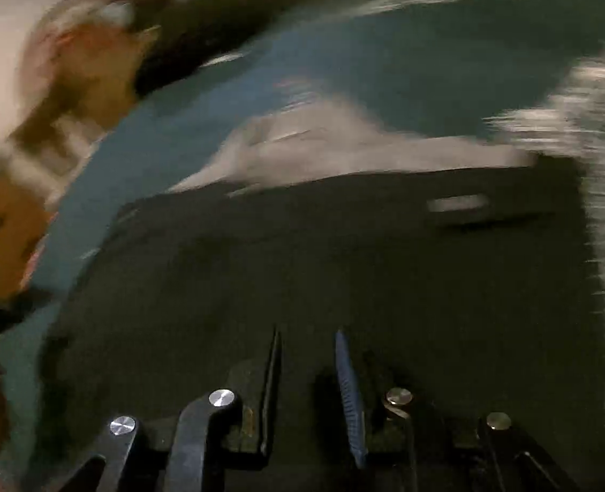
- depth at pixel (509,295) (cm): 13
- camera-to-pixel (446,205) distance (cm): 18
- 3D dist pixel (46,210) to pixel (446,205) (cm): 176
